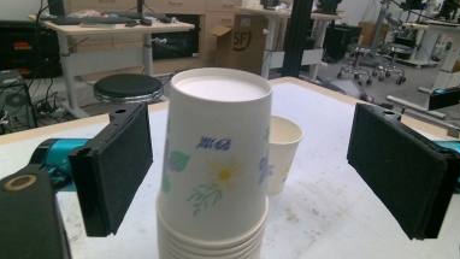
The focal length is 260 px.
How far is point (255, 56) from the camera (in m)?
2.733
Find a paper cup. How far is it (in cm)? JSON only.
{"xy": [212, 195], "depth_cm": 12.9}
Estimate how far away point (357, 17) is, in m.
4.264
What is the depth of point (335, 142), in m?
0.453
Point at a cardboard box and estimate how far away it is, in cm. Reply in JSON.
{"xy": [241, 39], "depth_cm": 257.7}
